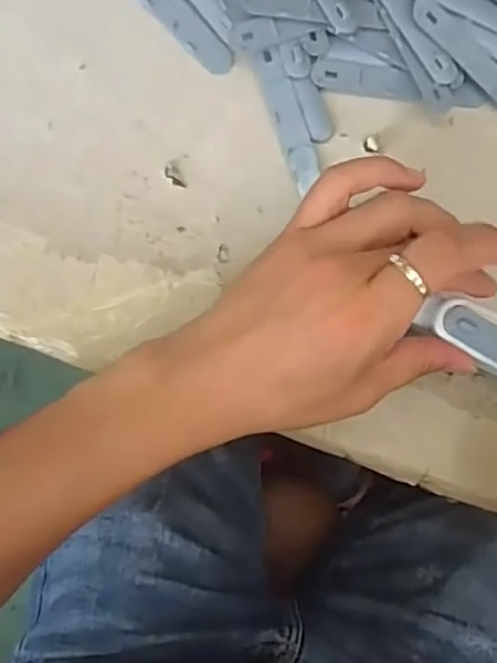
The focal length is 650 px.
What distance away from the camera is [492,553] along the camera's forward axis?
530mm

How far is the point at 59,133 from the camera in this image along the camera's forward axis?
0.355m

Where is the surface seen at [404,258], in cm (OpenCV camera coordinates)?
(6.3, -2.9, 26.0)

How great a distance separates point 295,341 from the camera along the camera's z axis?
0.268 metres

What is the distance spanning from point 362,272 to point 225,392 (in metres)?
0.078

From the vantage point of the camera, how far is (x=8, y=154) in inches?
13.98

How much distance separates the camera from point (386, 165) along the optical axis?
29.2 cm

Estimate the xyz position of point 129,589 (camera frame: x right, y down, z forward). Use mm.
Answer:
(-86, 188, 471)

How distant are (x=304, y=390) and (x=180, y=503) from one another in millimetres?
253

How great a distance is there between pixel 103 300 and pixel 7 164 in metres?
0.088

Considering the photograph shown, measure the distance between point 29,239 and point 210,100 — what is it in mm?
121

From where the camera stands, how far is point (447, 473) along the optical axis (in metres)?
0.347

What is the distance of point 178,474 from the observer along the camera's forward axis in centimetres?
51.2

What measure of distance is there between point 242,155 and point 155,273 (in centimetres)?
7.9

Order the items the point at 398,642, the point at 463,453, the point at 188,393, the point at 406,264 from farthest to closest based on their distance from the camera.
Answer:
the point at 398,642
the point at 463,453
the point at 188,393
the point at 406,264

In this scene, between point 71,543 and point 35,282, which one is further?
point 71,543

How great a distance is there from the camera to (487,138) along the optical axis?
1.164ft

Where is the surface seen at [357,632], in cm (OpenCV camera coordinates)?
(8.4, 23.1, 48.9)

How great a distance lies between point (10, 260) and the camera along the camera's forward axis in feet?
1.152

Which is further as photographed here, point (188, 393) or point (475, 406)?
point (475, 406)

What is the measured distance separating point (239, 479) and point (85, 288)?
0.847ft

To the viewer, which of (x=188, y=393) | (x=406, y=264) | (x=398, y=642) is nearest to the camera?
(x=406, y=264)

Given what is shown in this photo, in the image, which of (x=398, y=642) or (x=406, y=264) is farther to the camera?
(x=398, y=642)
